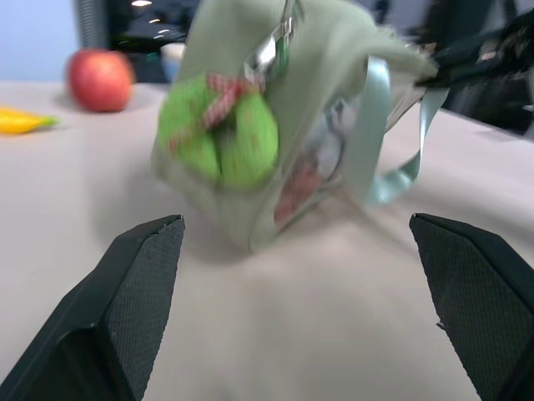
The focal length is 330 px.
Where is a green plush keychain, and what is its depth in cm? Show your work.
Location: (203, 104)
Edges: (160, 118), (278, 141)
Span in pixels = √((278 − 160)² + (141 − 118)²) = 120 px
Real span ≈ 6.1 cm
Depth = focal length × real span / span in pixels = 330 × 6.1 / 120 = 16.8 cm
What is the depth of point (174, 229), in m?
0.096
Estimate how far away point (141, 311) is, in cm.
6.9
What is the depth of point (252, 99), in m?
0.164
